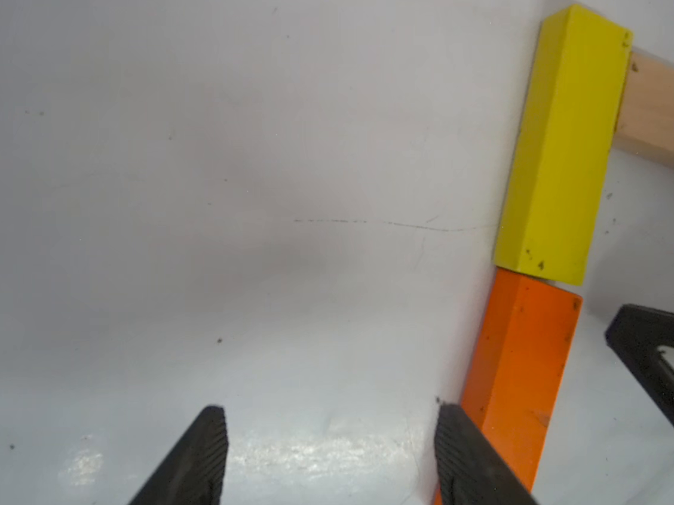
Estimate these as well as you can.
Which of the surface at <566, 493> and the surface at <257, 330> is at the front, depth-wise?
The surface at <257, 330>
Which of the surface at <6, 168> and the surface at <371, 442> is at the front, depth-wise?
The surface at <6, 168>
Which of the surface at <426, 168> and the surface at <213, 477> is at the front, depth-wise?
The surface at <213, 477>
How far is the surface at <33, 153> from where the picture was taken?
108 mm
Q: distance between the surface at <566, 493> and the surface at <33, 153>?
224 mm
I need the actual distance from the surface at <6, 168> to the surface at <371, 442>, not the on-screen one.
138 mm
